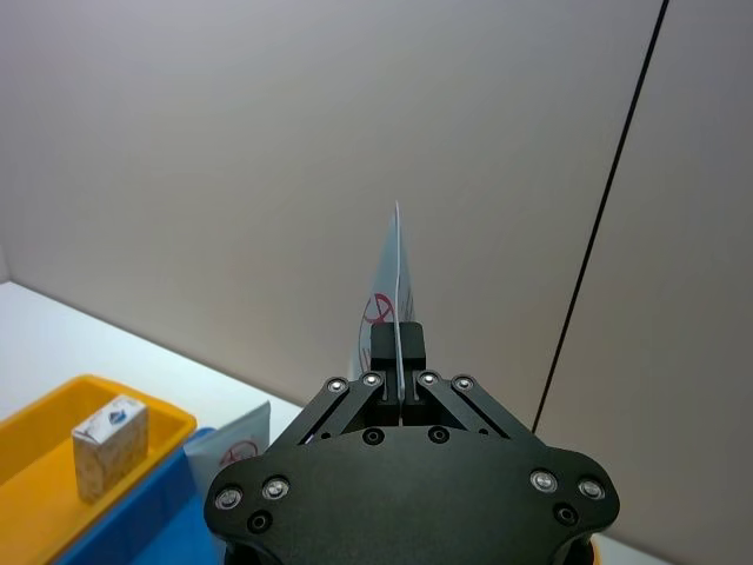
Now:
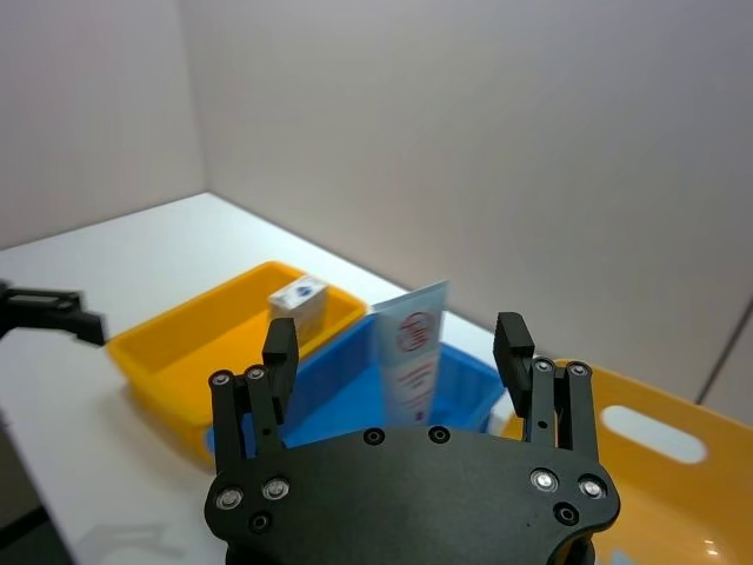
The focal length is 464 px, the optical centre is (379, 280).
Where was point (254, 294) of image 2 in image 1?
[61, 417]
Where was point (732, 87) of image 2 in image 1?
[505, 209]
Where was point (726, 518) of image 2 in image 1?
out of view
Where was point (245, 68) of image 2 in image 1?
[47, 153]
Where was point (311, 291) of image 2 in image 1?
[126, 416]
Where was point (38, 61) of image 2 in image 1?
out of view
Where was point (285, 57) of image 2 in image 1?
[93, 146]
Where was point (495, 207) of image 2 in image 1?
[325, 304]
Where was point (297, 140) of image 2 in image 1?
[114, 232]
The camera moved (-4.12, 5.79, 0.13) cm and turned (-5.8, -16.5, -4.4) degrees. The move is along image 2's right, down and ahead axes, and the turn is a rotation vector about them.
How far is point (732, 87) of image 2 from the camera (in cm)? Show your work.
Match in image 1: (505, 209)
Lens distortion: small
Corrected for the turn = (505, 209) rotated by (5.8, 16.5, 4.4) degrees = (679, 164)
Shift in y = 164 - 87 = 77 px
Pixels from centre = 164 - 280 = -116 px
Depth = (focal length * move down - pixels from centre * move ahead) / shift = (464 * 5.79 - (-116) * 0.13) / 77 = (2686.56 - (-15.08)) / 77 = 2701.64 / 77 = 35.1 cm
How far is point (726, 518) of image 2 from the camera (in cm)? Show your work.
Match in image 1: out of view, so can't triangulate
Depth: about 37.3 cm
